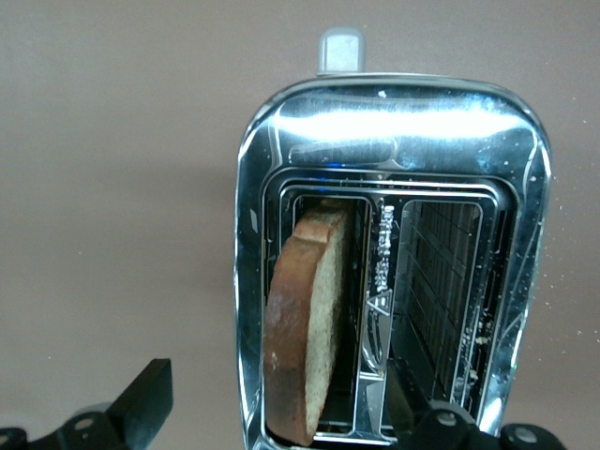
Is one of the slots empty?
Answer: Yes, the right one.
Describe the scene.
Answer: A shiny metal two-slot toaster sits on a plain brownish surface, seen from above. A piece of bread with a brown crust is in the left slot, and some crumbs are scattered to the right. Black gripper fingers show at the bottom edge.
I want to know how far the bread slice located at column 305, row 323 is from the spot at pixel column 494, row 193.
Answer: 10.5 cm.
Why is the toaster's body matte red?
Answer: It isn't; it's shiny silver metal.
